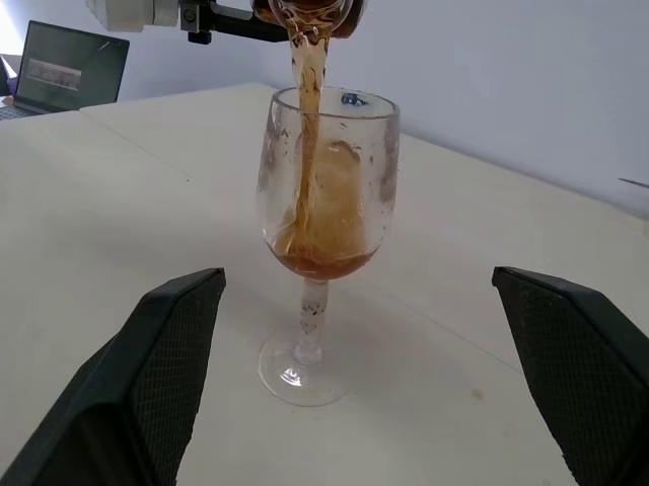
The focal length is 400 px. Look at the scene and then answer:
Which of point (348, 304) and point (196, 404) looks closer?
point (196, 404)

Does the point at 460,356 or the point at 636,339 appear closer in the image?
the point at 636,339

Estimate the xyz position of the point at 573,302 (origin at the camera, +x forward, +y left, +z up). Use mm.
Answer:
(74, -48, -11)

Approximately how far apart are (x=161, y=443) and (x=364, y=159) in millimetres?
141

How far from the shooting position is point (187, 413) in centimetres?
7.5

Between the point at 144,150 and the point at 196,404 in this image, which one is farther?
the point at 144,150

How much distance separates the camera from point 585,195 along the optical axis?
0.570m

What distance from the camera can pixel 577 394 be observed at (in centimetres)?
7.0

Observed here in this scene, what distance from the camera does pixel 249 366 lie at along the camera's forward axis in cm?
26.4

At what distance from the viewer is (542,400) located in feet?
0.267

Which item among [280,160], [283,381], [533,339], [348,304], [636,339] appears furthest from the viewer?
[348,304]

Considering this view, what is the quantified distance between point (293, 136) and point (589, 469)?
0.147 meters

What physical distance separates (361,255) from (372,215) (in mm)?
21

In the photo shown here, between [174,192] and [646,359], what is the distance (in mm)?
449

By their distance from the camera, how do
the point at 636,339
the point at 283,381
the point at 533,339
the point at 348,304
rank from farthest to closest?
the point at 348,304 → the point at 283,381 → the point at 533,339 → the point at 636,339

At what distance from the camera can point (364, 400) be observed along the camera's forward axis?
0.823ft

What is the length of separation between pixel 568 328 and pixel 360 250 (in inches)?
5.04

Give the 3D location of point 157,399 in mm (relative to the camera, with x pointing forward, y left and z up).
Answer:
(64, 26, -25)

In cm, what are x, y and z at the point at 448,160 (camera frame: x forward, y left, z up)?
(61.9, -20.2, 13.1)

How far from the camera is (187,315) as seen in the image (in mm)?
78

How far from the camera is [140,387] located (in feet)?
0.193

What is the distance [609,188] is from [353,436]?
1.759 feet

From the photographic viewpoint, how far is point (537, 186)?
573 mm
